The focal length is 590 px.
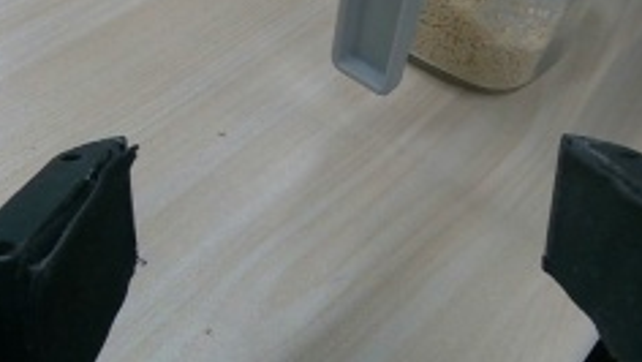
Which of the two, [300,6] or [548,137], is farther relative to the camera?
[300,6]

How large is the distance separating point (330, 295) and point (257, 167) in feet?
0.156

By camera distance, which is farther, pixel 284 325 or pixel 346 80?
pixel 346 80

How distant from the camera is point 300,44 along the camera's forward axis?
21.9 centimetres

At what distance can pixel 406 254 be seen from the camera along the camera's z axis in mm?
174

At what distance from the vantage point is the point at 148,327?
6.18 inches

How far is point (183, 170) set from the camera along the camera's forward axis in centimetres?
18.5

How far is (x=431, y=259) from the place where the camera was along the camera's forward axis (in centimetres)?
17.3

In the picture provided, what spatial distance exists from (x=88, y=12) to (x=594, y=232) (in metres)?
0.201

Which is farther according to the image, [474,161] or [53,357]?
[474,161]

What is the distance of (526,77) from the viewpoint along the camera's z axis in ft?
0.670

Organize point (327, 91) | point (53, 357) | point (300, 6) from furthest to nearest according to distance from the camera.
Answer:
point (300, 6)
point (327, 91)
point (53, 357)

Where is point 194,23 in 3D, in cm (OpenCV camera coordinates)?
(-4.9, -6.1, 22.2)

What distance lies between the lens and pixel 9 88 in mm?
199

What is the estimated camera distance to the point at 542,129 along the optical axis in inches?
7.97

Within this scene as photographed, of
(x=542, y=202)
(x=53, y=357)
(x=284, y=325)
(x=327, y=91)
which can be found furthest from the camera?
(x=327, y=91)

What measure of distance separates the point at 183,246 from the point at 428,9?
10.7 centimetres

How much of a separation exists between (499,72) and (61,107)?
0.486 ft

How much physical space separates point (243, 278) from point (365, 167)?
0.053m

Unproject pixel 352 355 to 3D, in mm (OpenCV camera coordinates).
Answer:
(8, 44, 157)

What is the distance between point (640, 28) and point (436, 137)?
10.6 cm

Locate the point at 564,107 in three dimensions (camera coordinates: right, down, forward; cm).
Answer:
(8.5, -2.6, 20.9)

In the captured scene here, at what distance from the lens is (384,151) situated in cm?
19.4
